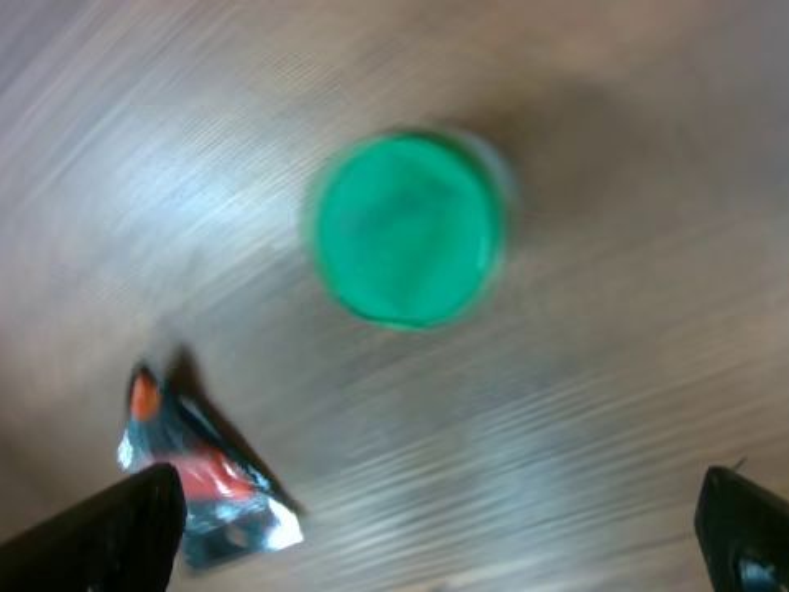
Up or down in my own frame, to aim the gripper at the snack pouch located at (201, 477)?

down

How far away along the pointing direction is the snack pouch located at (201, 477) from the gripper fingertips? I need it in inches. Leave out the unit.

6.6

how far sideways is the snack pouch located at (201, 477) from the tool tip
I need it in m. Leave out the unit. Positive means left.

0.143

